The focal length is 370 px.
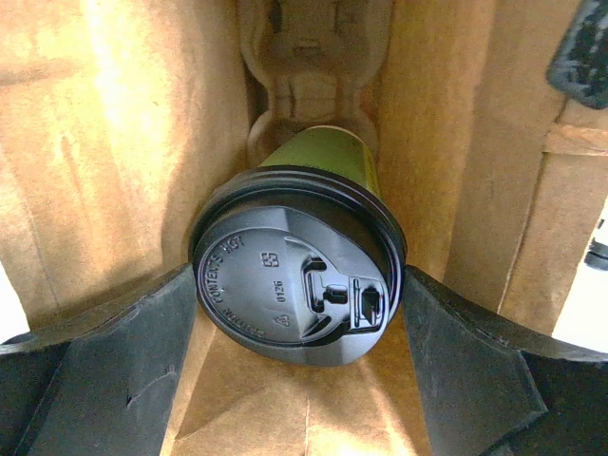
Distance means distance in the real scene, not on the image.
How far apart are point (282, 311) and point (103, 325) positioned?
0.069m

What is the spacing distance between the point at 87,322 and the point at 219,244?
0.168ft

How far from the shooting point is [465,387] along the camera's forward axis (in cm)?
8.4

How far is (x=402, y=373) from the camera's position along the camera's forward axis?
0.165 metres

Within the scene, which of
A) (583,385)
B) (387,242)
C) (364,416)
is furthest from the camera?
(364,416)

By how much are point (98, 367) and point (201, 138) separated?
0.115m

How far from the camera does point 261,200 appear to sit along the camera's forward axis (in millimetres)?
124

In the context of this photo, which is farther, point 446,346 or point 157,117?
point 157,117

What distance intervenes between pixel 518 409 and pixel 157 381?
0.095m

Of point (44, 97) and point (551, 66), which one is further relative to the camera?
point (44, 97)

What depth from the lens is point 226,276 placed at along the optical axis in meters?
0.138

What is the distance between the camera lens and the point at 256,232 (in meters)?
0.126

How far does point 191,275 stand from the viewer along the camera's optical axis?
0.140m

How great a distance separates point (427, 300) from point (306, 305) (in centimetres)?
4.6

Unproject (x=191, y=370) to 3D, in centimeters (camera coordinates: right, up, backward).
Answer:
(-5.2, -6.3, -16.0)

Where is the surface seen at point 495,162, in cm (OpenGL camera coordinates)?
(4.8, 1.6, -9.7)

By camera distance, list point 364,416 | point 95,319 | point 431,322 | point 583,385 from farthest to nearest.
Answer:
point 364,416 → point 431,322 → point 95,319 → point 583,385

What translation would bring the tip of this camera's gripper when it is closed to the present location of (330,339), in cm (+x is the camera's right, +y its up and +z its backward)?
(1.2, -2.5, 0.7)

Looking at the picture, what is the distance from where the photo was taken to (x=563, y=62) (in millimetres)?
63

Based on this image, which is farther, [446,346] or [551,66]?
[446,346]

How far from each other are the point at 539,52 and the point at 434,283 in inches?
2.74

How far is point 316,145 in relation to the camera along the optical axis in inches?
6.89

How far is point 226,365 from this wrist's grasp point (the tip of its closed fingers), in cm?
5.9

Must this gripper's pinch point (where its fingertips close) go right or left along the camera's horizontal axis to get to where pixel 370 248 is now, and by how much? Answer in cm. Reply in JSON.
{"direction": "right", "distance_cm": 2.5}

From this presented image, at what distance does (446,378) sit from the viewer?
9.7 centimetres

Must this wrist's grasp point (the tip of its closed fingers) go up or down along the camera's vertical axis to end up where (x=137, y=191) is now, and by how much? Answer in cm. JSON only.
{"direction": "up", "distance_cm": 3.0}

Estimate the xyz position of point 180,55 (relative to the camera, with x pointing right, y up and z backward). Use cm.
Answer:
(-5.2, 6.7, -14.6)
